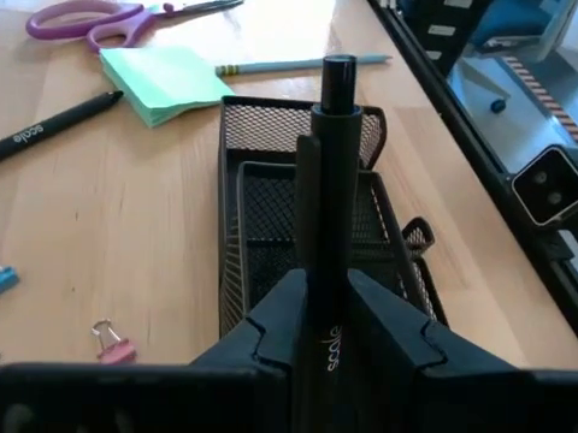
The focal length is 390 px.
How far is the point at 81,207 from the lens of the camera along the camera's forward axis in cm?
22.1

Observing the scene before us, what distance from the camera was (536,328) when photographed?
0.242m

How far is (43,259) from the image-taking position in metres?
0.198

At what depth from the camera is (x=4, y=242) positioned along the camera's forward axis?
7.79 inches

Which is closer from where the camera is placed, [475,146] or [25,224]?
[25,224]

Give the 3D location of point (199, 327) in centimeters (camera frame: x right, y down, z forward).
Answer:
(-4.5, 5.6, 19.5)

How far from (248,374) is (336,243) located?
61 mm

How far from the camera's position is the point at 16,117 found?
0.821ft

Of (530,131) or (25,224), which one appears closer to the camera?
(25,224)

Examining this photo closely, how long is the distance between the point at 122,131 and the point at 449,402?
267 mm

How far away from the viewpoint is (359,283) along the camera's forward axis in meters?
0.095

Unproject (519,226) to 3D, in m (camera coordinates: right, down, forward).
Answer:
(0.170, 0.008, 0.290)

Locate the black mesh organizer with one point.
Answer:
[287, 229]

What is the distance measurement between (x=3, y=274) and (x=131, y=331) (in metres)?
0.069

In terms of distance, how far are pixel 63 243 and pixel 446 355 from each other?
8.08 inches

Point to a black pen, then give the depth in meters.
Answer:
(325, 170), 0.087 meters

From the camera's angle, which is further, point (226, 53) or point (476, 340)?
point (226, 53)

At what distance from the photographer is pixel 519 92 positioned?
2.189 m

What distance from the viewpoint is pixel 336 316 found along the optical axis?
9.7cm
